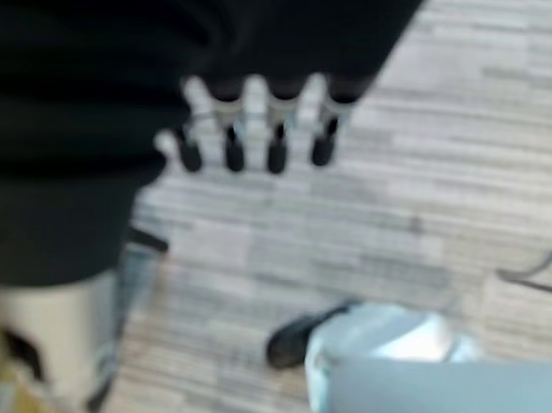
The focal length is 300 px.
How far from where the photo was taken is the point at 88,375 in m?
0.11

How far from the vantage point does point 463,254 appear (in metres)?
0.59

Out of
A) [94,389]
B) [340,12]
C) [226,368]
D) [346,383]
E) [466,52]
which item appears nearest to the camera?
[340,12]

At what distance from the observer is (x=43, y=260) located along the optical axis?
0.243ft

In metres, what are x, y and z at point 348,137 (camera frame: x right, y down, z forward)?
(0.165, -0.157, 0.702)

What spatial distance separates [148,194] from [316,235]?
1.279 ft

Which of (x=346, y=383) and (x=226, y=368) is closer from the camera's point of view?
(x=346, y=383)

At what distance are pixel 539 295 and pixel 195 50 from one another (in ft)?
2.35

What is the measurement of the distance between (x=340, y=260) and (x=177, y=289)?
1.088 ft

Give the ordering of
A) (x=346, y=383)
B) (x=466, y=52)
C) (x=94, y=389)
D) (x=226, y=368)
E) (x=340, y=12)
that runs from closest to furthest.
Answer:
(x=340, y=12)
(x=94, y=389)
(x=346, y=383)
(x=226, y=368)
(x=466, y=52)

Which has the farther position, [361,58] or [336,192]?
[336,192]

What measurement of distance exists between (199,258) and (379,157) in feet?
1.47

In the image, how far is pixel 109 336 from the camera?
104 millimetres

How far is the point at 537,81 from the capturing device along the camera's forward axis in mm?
729

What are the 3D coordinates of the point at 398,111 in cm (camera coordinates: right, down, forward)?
(28.3, -22.0, 72.3)

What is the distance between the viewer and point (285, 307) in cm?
56.9

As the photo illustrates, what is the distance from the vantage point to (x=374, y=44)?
8.9 cm

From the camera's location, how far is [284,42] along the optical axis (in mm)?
81

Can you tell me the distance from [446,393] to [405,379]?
22 mm

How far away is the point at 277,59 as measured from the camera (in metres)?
0.09

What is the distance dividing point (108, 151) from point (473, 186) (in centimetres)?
72.7

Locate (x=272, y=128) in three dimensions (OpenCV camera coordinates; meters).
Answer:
(-0.002, -0.039, 0.152)

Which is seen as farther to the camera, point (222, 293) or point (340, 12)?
point (222, 293)
